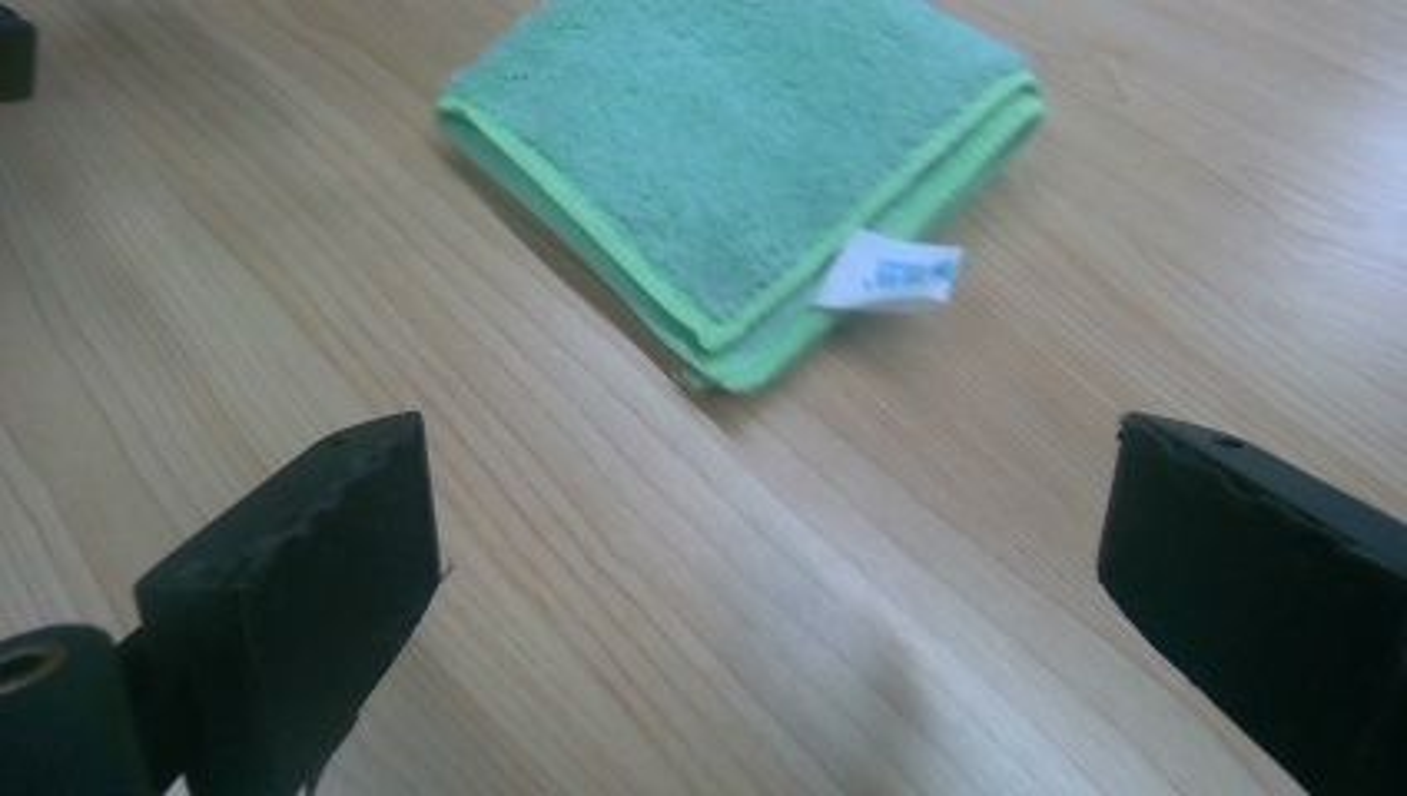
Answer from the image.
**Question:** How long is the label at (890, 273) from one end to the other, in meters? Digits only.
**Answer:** 0.028

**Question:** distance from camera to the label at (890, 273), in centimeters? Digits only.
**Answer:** 16.8

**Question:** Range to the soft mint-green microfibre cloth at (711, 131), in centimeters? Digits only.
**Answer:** 18.9

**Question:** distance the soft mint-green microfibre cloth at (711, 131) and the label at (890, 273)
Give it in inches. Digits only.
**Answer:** 2.4

